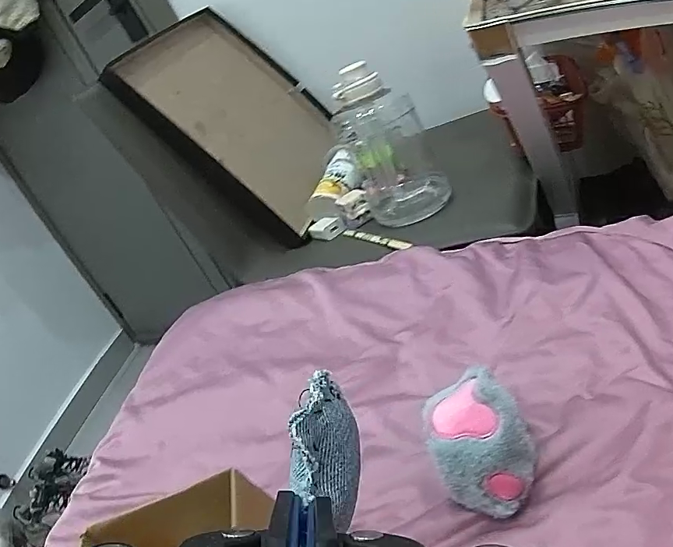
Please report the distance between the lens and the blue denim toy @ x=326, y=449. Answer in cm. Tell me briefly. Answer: Roughly 14.8 cm.
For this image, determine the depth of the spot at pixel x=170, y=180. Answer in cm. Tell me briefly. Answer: Close to 83.0 cm.
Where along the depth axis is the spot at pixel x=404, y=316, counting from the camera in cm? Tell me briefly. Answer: 57.9 cm.
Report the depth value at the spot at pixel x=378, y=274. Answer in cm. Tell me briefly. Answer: Estimated at 64.5 cm.
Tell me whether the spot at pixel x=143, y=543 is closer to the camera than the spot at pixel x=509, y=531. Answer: No
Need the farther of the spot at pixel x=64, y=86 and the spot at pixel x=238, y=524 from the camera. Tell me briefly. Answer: That would be the spot at pixel x=64, y=86.
